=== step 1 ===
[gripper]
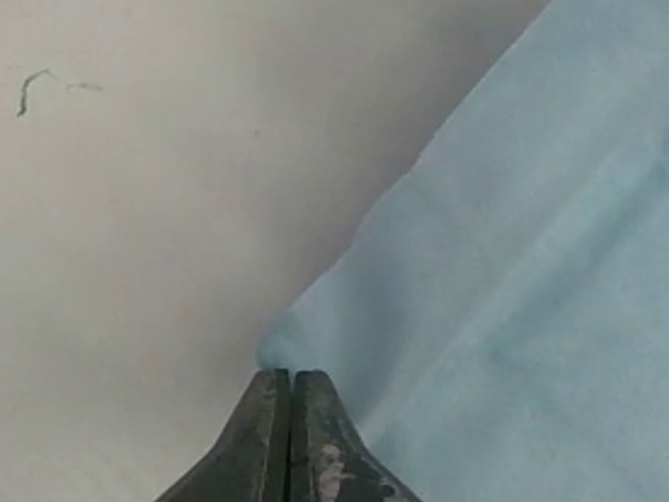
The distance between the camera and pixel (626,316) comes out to 18.6cm.
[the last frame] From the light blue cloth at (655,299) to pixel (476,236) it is 5.4cm.
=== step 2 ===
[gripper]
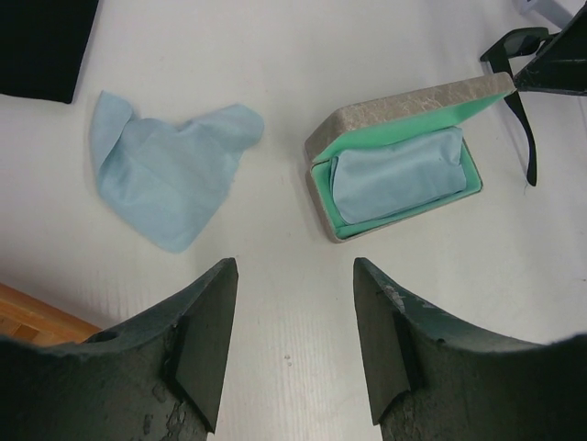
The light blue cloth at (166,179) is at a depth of 25.1cm.
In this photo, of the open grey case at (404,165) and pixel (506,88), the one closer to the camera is pixel (506,88).
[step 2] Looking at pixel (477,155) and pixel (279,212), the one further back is pixel (477,155).
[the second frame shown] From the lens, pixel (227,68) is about 29.2cm away.
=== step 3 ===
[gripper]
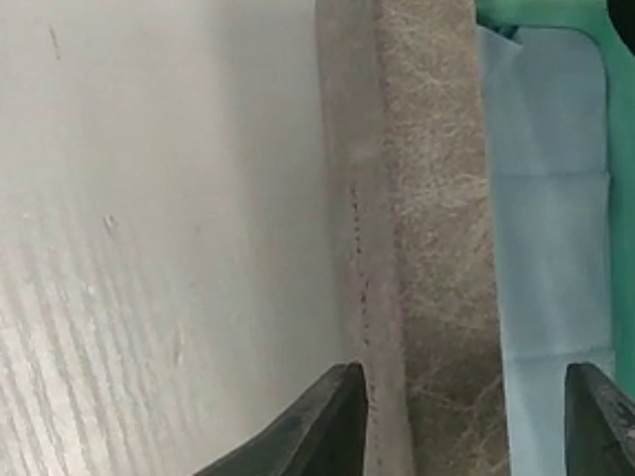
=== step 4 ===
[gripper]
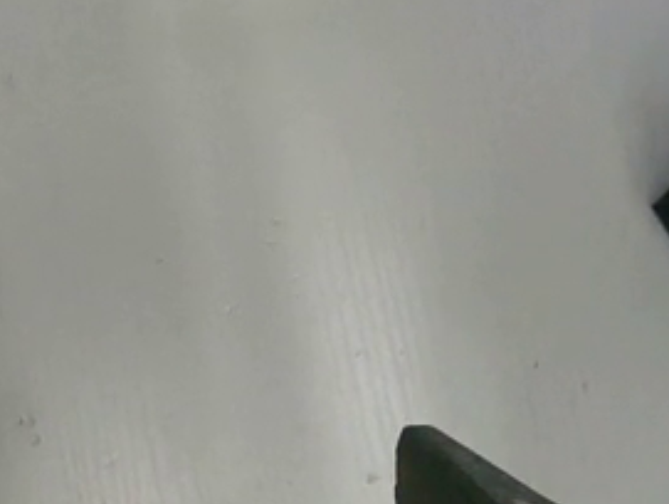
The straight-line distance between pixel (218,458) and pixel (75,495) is 4.2cm.
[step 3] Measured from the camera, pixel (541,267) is 22.6cm away.
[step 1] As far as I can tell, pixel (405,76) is 19.3cm from the camera.
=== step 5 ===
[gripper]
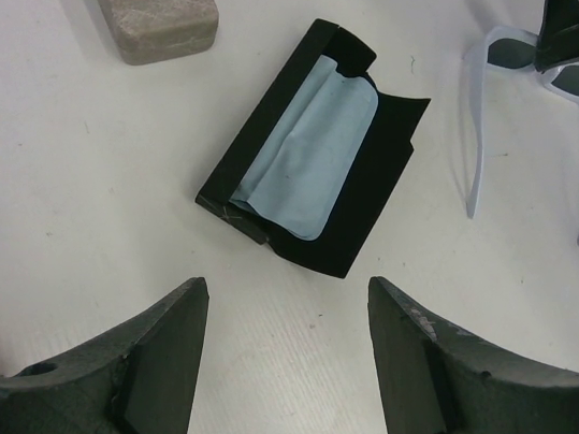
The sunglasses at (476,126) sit 35.6cm from the camera.
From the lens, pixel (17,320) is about 22.8cm away.
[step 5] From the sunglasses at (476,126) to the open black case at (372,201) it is 14.7cm.
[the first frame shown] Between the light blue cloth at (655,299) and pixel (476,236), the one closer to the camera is pixel (476,236).
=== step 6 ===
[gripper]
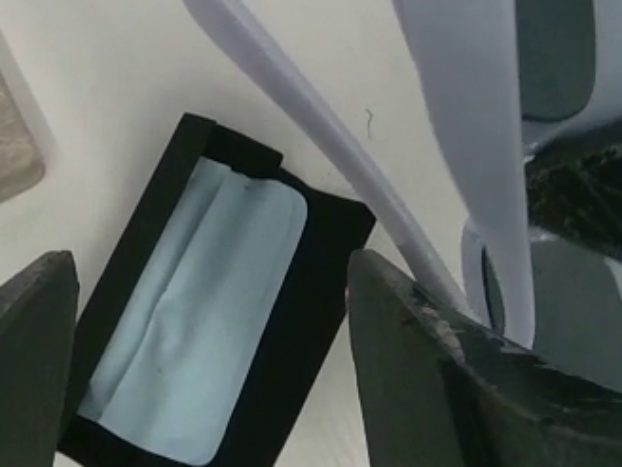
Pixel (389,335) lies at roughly 11.5cm from the camera.
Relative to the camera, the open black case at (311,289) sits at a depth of 34.8cm.
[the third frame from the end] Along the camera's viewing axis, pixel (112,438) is 25.2cm out.
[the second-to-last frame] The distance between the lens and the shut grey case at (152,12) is 26.0cm.
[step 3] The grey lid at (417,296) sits 14.0cm from the camera.
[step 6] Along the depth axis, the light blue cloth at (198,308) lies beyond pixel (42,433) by 22.9cm.
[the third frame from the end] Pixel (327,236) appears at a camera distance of 29.1cm.
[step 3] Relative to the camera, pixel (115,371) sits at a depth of 21.8cm.
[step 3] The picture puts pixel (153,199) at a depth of 21.8cm.
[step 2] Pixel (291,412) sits 25.1cm from the camera.
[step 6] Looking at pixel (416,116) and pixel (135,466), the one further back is pixel (416,116).
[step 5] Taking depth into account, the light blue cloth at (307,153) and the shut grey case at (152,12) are 13.1cm apart.
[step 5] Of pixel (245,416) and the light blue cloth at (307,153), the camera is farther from the light blue cloth at (307,153).
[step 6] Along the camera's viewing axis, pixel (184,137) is 34.1cm out.
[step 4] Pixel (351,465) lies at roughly 28.6cm from the camera.
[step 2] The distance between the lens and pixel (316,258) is 28.1cm.
